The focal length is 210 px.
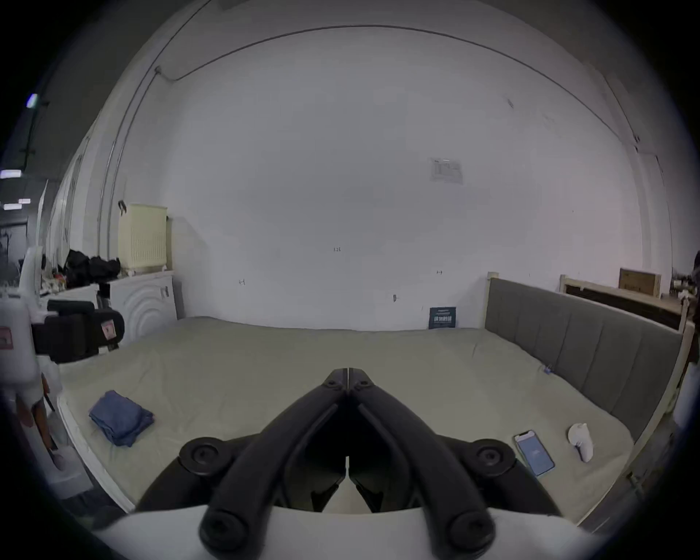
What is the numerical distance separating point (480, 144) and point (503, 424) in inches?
61.27

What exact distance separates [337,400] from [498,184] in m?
1.570

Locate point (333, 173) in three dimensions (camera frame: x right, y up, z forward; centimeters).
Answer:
(-10.0, 63.9, 113.1)

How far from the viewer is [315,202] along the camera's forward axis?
1.160 m

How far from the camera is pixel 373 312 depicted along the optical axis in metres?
1.219

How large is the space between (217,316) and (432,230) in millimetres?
1554

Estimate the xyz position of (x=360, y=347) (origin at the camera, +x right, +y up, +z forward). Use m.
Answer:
(0.048, -0.316, 0.942)

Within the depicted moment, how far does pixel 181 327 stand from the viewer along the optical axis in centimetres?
100.1

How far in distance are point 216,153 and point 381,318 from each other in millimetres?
1657

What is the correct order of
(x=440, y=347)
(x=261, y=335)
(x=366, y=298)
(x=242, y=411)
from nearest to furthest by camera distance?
(x=242, y=411) < (x=440, y=347) < (x=261, y=335) < (x=366, y=298)

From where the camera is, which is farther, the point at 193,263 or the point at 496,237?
the point at 193,263

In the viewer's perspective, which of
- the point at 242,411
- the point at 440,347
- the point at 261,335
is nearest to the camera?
the point at 242,411

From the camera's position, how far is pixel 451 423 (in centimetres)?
42.0

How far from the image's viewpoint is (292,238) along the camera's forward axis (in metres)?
1.194

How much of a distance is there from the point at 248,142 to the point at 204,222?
65.0 centimetres

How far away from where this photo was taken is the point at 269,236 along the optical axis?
1200mm

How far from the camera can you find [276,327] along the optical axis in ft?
3.885

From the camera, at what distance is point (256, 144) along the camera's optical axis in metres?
1.118

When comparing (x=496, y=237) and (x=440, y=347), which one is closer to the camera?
(x=440, y=347)

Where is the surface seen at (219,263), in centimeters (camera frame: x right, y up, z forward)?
(-89.9, 12.0, 124.6)

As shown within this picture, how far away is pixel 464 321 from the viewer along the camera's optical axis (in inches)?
46.87

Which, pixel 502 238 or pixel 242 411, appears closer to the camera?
pixel 242 411

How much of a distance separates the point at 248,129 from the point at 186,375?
60.27 inches
